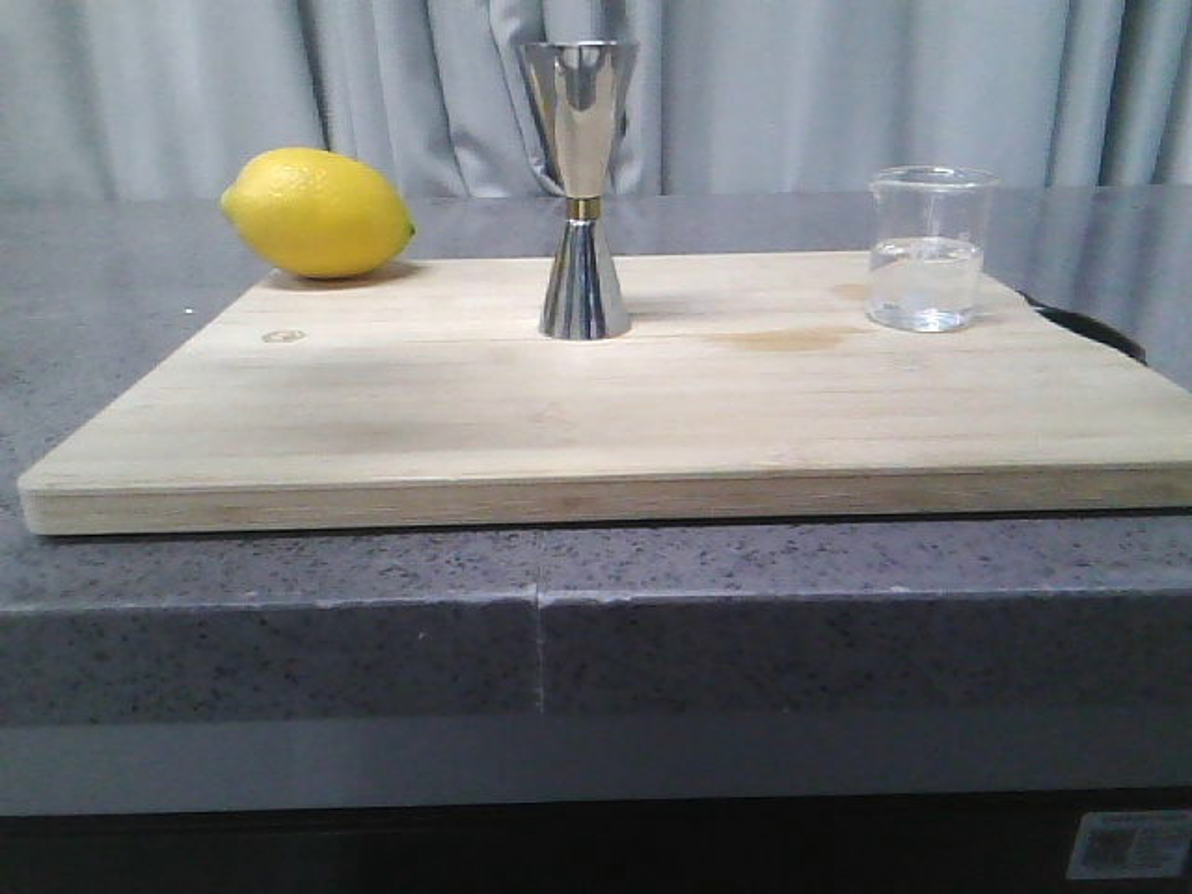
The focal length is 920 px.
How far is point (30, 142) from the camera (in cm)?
79.6
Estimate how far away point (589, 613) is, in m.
0.244
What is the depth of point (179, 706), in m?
0.253
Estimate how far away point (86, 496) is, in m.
0.264
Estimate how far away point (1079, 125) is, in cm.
80.8
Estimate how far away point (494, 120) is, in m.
0.783
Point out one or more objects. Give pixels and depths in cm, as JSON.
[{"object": "glass measuring beaker", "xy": [921, 280], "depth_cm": 37.3}, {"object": "steel double jigger", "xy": [583, 82], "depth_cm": 34.8}, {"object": "yellow lemon", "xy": [313, 213], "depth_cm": 43.7}]
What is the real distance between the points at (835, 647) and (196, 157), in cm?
78.3
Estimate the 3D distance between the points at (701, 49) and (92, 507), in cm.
70.7
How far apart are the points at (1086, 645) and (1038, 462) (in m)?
0.054
